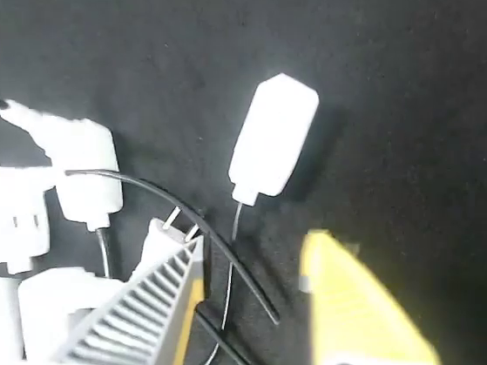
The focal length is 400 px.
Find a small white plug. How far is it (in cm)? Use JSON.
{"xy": [12, 214], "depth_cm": 21.6}
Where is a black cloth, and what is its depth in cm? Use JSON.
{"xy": [407, 172], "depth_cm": 17.9}
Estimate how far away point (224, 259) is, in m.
0.195
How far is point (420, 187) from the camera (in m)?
0.176
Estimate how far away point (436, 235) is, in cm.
17.1
